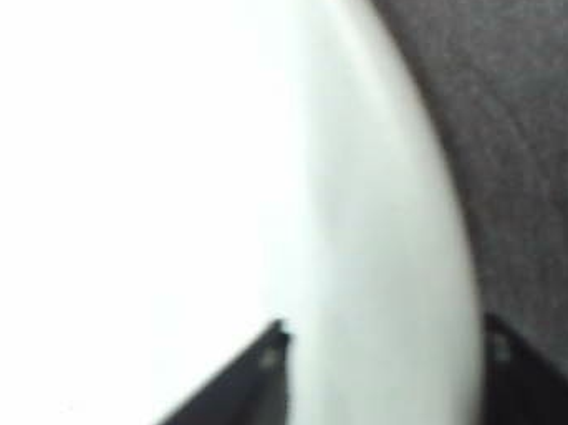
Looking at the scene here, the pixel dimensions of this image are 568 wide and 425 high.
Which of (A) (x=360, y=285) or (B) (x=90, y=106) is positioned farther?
(B) (x=90, y=106)

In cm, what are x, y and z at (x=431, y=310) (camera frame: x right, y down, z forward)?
(2.5, 1.7, 12.8)

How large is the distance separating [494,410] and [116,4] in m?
0.133

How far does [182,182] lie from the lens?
0.186 metres

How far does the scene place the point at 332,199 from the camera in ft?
0.489

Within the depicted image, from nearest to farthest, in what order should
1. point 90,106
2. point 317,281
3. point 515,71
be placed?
1. point 515,71
2. point 317,281
3. point 90,106

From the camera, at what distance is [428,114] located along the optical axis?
5.60 inches

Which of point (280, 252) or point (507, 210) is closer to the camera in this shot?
point (507, 210)

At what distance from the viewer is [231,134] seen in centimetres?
16.9

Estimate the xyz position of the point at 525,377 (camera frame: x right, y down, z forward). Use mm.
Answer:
(28, 19, 87)

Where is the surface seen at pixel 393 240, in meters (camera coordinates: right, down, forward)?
(0.020, 0.005, 0.137)

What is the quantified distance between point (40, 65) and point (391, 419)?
13.4 cm

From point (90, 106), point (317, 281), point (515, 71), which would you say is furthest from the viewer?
point (90, 106)

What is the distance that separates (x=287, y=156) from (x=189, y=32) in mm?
37

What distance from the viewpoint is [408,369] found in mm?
137

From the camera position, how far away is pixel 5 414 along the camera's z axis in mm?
240

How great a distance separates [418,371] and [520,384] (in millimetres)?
51

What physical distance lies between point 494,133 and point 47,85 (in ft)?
0.423

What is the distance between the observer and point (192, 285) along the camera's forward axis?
191mm

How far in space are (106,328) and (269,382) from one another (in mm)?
137

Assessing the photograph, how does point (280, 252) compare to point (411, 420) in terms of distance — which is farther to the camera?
point (280, 252)

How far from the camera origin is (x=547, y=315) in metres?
0.136

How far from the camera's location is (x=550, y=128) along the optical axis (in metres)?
0.128
